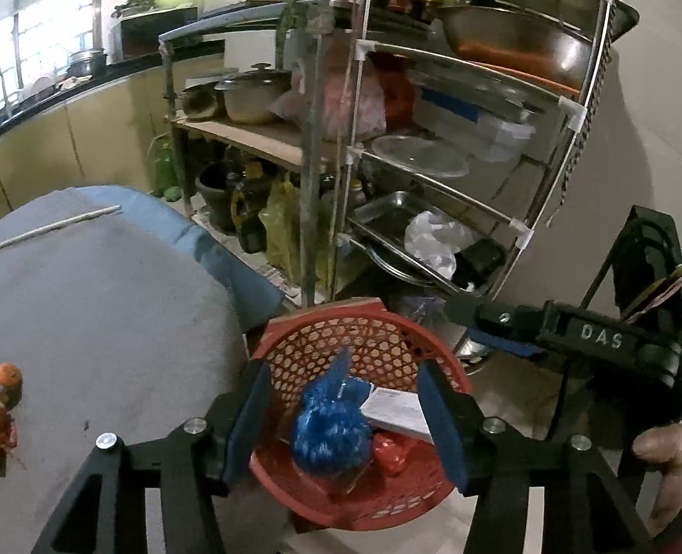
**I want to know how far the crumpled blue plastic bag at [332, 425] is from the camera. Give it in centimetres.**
22.4 centimetres.

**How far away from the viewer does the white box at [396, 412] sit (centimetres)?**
30.8 centimetres.

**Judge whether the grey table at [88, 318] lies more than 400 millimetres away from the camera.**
No.

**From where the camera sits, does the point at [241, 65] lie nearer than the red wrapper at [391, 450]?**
No.

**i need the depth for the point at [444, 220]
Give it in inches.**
25.0 inches.

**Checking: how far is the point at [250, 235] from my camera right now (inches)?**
35.3 inches.

